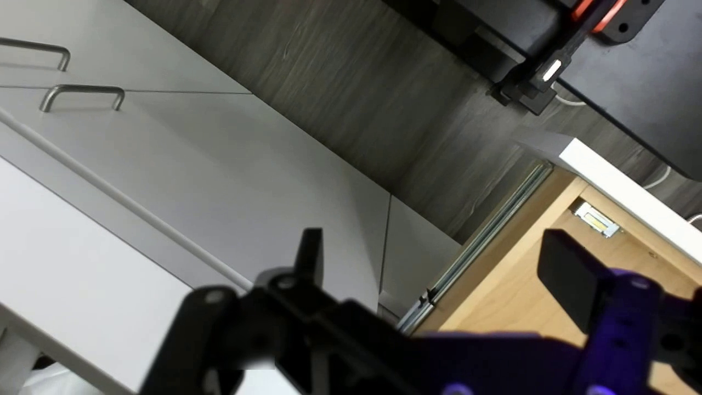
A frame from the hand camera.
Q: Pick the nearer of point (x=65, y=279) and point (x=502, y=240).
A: point (x=65, y=279)
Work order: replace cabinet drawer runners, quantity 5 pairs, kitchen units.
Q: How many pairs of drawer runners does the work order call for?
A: 5 pairs
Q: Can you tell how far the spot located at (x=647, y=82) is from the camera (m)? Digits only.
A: 0.411
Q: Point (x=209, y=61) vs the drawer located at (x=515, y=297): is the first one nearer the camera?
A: No.
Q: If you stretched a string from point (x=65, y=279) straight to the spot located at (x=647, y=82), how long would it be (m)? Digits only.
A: 0.549
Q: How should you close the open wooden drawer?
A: Push its front gently inward
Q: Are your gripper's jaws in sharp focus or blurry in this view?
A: Blurry
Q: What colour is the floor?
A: Greyish brown
